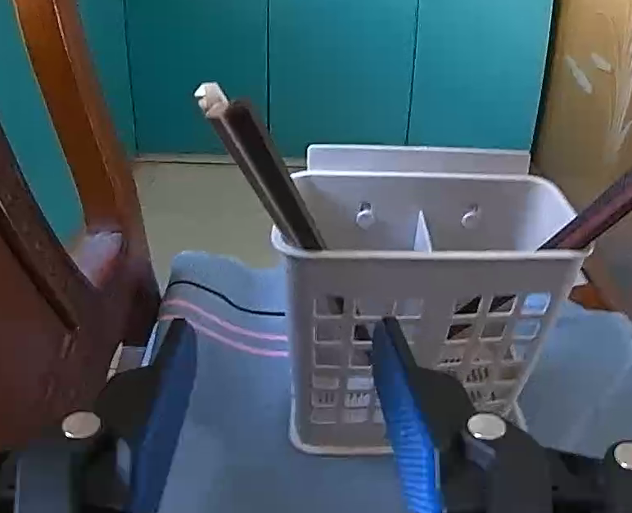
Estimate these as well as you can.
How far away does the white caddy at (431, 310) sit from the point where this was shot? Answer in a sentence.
The estimated depth of the white caddy at (431, 310) from the camera is 21.7 centimetres.
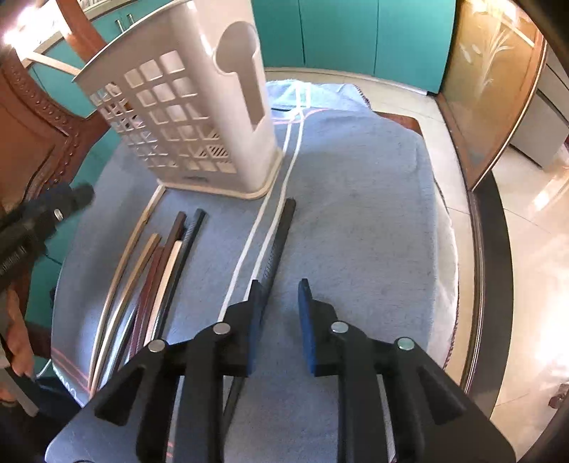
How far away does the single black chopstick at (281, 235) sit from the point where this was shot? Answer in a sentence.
The estimated depth of the single black chopstick at (281, 235) from the camera is 15.4 centimetres.
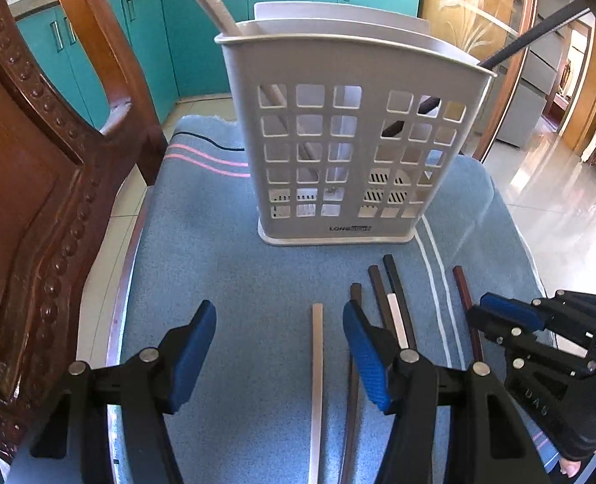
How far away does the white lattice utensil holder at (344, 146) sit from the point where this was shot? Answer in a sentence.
The estimated depth of the white lattice utensil holder at (344, 146) from the camera is 13.1 centimetres.
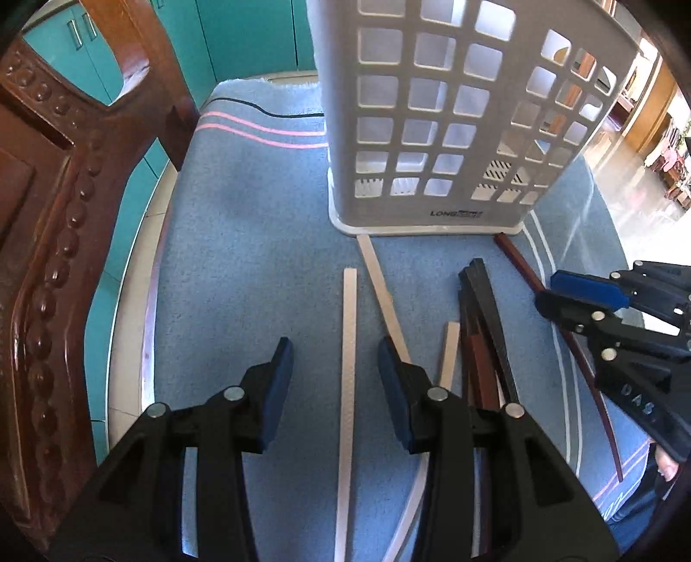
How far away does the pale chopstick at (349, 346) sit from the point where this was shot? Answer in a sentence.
The estimated depth of the pale chopstick at (349, 346) from the camera is 12.1 centimetres.
